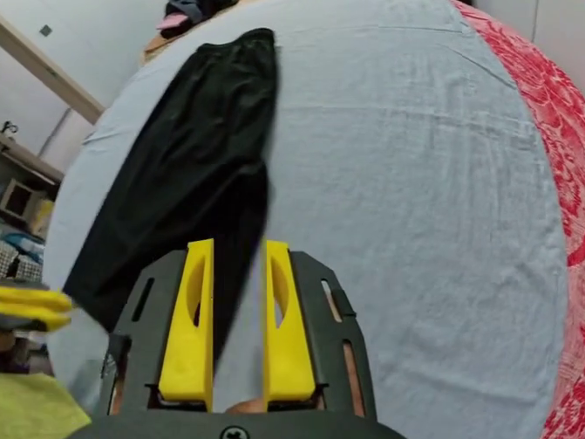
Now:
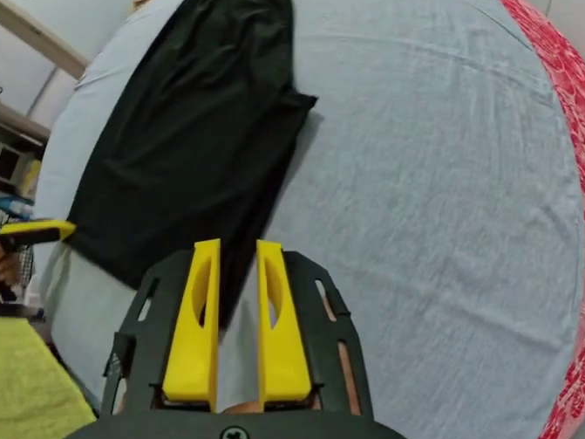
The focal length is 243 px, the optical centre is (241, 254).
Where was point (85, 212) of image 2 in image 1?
[88, 270]
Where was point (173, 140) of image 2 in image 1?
[168, 213]
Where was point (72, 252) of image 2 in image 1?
[75, 308]
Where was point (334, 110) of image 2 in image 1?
[308, 188]
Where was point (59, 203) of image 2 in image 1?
[64, 258]
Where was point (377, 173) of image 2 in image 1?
[344, 250]
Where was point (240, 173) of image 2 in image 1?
[222, 250]
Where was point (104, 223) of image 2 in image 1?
[106, 283]
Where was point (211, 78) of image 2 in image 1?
[202, 153]
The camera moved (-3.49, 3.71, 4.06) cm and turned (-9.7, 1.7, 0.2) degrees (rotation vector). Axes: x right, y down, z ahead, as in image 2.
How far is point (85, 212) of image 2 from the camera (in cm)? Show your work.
Same point in image 1: (88, 270)
Lens distortion: too large to triangulate
Depth ≈ 41.0 cm
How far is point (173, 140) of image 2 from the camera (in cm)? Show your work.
Same point in image 1: (168, 213)
Lens distortion: too large to triangulate
Depth ≈ 34.9 cm
